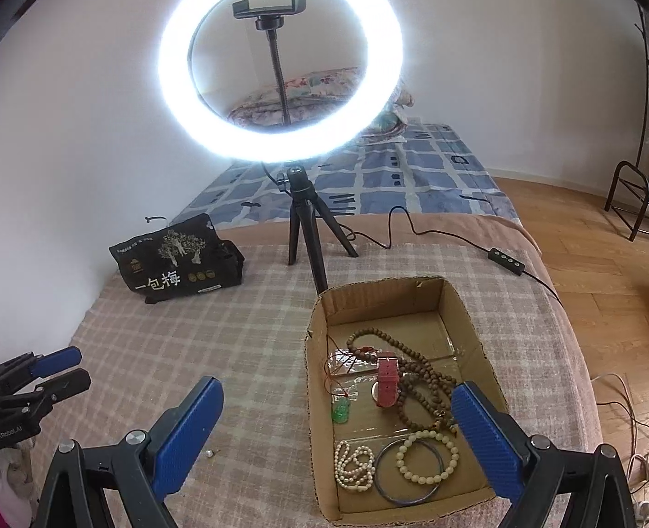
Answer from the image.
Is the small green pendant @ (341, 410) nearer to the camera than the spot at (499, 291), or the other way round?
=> The small green pendant @ (341, 410).
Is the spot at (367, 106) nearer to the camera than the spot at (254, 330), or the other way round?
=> The spot at (367, 106).
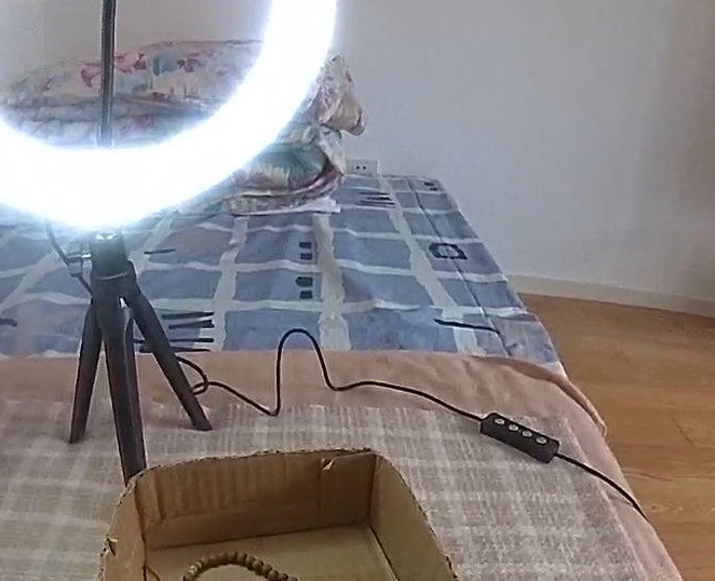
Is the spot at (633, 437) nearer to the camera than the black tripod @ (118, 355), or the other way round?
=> The black tripod @ (118, 355).
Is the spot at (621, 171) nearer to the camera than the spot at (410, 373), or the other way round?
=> The spot at (410, 373).
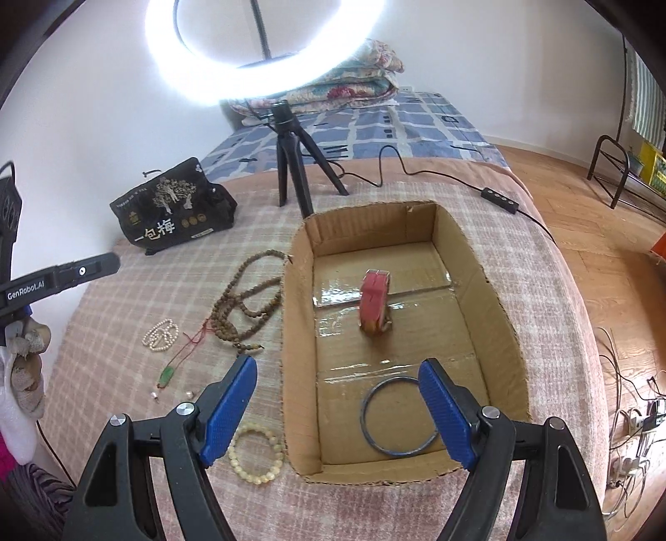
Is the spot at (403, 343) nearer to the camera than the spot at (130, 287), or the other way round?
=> The spot at (403, 343).
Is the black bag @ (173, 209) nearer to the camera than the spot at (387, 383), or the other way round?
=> The spot at (387, 383).
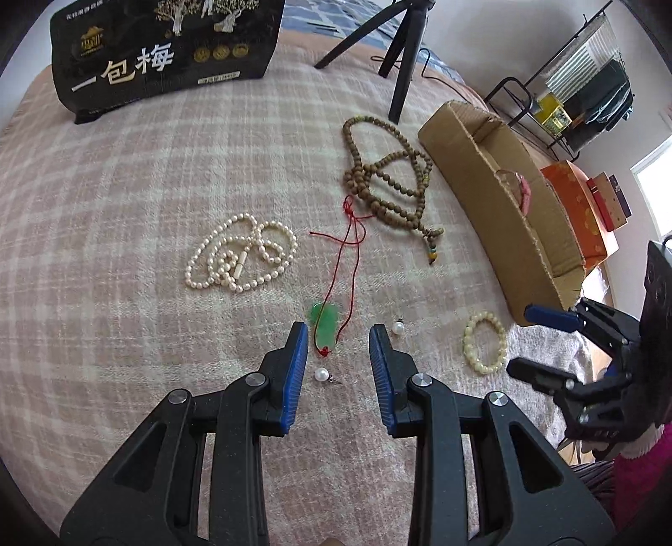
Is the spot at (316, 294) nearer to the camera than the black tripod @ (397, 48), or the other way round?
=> The spot at (316, 294).
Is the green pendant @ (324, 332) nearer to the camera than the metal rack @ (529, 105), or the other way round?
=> The green pendant.
